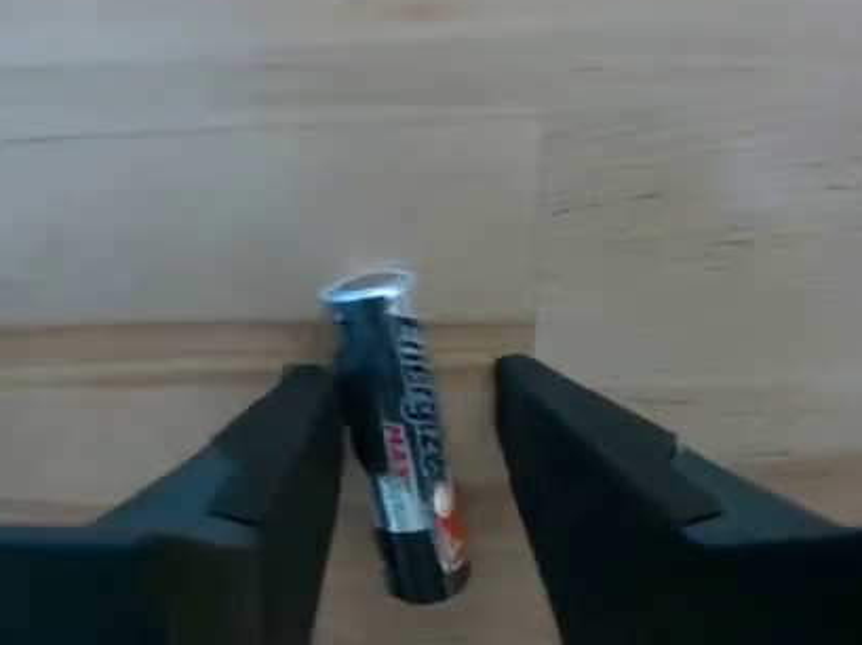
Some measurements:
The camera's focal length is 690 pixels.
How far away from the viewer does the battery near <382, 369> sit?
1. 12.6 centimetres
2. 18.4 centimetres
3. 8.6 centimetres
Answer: 3
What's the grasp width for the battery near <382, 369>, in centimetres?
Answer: 1.2 centimetres
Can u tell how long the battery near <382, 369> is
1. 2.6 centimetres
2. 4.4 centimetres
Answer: 2
